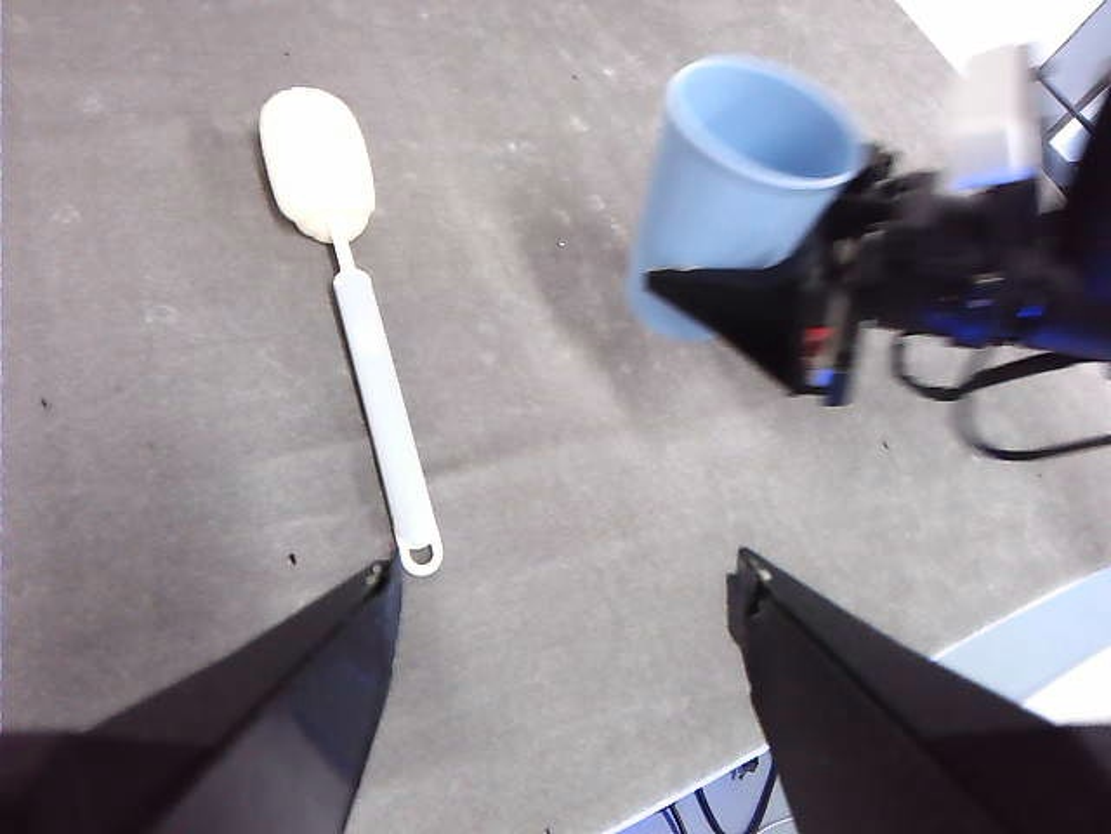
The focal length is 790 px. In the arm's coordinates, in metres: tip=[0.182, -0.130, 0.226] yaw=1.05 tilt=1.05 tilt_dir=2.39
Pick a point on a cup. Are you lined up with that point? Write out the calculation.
Cup: pixel (757, 148)
Going straight down, the gripper lands at: (350, 819)
Offset right in the image ≈ 0.129 m
Offset up in the image ≈ 0.286 m
Image right, in the arm's axes = (cos(yaw), sin(yaw)) = (cos(1.05), sin(1.05)) = (0.498, 0.867)
Image up, in the arm's axes = (-sin(yaw), cos(yaw)) = (-0.867, 0.498)
Move = offset right × image right + offset up × image up = 0.129 × (0.498, 0.867) + 0.286 × (-0.867, 0.498) = (-0.184, 0.254) m
Goal = tip + move = (0.182, -0.130) + (-0.184, 0.254) = (-0.002, 0.124) m
Length of the move = √((-0.184)² + 0.254²) = 0.314 m
Lined up (within 0.02 m)? 0.314 ≥ 0.02, so no
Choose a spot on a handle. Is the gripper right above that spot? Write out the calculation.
Handle: pixel (379, 390)
Going straight down, the gripper lands at: (350, 819)
Offset right in the image ≈ -0.021 m (as if seen from straight overhead; perspective puts the point's pixel right of the landing spot)
Offset up in the image ≈ 0.182 m
Image right, in the arm's axes = (cos(yaw), sin(yaw)) = (cos(1.05), sin(1.05)) = (0.498, 0.867)
Image up, in the arm's axes = (-sin(yaw), cos(yaw)) = (-0.867, 0.498)
Move = offset right × image right + offset up × image up = -0.021 × (0.498, 0.867) + 0.182 × (-0.867, 0.498) = (-0.168, 0.072) m
Goal = tip + move = (0.182, -0.130) + (-0.168, 0.072) = (0.014, -0.058) m
Length of the move = √((-0.168)² + 0.072²) = 0.183 m
Lined up (within 0.02 m)? 0.183 ≥ 0.02, so no
